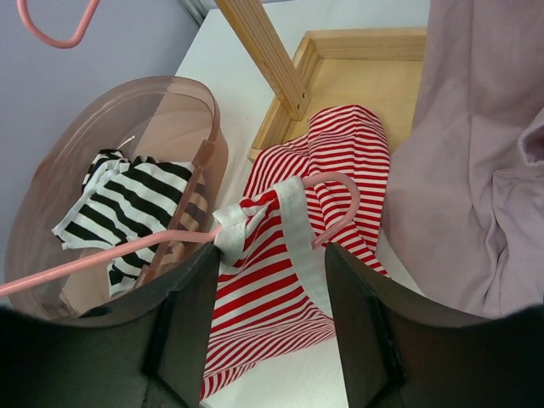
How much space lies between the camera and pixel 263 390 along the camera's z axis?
0.407 metres

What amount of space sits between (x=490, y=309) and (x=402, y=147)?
0.202 metres

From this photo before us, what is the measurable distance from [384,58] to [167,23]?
0.509 metres

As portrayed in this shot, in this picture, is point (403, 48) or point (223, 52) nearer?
point (403, 48)

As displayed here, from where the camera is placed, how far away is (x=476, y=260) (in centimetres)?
33.9

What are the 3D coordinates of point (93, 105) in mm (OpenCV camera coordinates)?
(-334, -187, 607)

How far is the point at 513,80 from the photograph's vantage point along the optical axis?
0.252 m

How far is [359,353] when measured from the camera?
0.093 metres

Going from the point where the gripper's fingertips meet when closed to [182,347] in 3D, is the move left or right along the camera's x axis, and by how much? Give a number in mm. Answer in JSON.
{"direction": "left", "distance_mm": 24}

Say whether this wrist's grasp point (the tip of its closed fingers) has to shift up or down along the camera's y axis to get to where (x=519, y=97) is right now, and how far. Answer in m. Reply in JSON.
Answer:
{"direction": "up", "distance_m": 0.105}

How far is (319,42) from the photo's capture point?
53.0 cm

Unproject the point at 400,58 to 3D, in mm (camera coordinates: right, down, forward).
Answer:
(186, -222, 490)

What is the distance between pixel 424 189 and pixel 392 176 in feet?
0.129

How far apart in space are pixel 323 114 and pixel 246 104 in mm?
201

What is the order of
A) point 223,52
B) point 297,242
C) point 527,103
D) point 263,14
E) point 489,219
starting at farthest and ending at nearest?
point 223,52, point 263,14, point 489,219, point 527,103, point 297,242

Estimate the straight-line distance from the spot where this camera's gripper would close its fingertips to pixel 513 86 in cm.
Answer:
24.3

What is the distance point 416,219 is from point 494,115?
127 mm

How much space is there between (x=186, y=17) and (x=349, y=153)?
61.4 cm

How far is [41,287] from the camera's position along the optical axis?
549 mm

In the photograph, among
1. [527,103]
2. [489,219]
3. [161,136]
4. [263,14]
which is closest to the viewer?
[527,103]

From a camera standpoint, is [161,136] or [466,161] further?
[161,136]

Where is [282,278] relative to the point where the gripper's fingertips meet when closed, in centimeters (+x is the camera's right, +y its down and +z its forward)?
(0.6, 1.8, 2.6)

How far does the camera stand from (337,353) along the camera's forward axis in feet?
1.269

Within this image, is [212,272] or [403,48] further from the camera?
[403,48]

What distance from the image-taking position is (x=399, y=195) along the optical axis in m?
0.376

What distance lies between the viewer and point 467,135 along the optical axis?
1.160 feet

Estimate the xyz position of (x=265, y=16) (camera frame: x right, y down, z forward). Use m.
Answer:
(-0.012, -0.232, 0.402)
